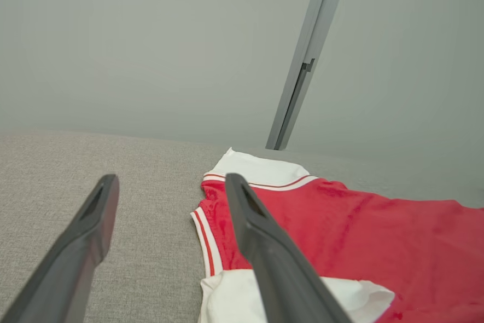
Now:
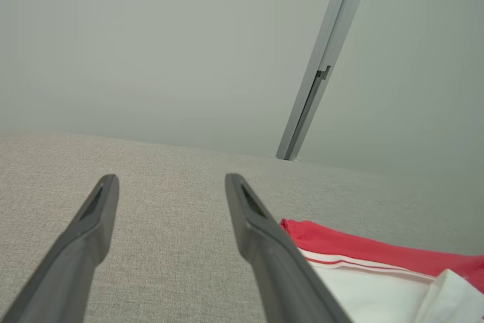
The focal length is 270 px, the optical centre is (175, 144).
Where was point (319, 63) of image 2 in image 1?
[304, 56]
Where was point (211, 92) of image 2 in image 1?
[201, 87]
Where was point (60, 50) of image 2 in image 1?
[52, 50]
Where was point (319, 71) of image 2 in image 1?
[304, 64]
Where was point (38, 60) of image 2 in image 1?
[30, 61]
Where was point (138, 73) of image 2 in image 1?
[129, 70]
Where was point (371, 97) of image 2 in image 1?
[354, 87]
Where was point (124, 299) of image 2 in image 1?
[122, 276]
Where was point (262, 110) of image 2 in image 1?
[250, 103]
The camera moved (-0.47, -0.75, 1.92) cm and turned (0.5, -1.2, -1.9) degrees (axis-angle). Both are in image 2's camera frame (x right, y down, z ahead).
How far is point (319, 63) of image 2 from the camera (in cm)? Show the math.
In image 1: (304, 56)
Lens distortion: small
Without the rotation = (304, 56) rotated by (-0.5, 1.2, 1.9) degrees = (313, 62)
Disparity in x = 313 - 319 = -6 px, too small to triangulate
Depth: about 61.4 cm
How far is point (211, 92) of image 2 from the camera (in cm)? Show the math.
In image 1: (201, 87)
Lens distortion: small
Without the rotation = (201, 87) rotated by (-0.5, 1.2, 1.9) degrees = (209, 90)
Disparity in x = 209 - 211 = -2 px, too small to triangulate
Depth: about 64.4 cm
